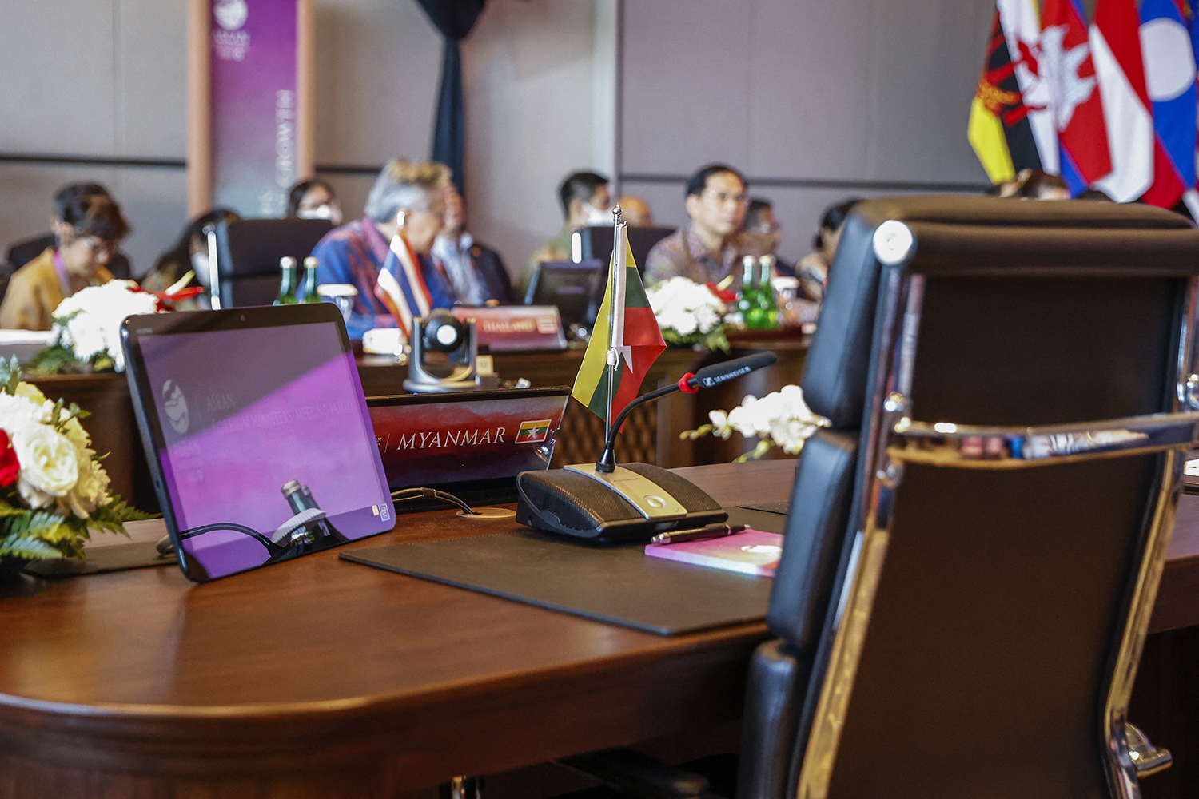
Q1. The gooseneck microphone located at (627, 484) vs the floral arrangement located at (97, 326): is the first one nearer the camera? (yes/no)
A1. Yes.

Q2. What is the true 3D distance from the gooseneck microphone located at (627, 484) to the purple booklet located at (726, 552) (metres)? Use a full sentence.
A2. The Euclidean distance from the gooseneck microphone located at (627, 484) to the purple booklet located at (726, 552) measures 0.18 meters.

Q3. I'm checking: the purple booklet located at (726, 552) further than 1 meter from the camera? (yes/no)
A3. Yes.

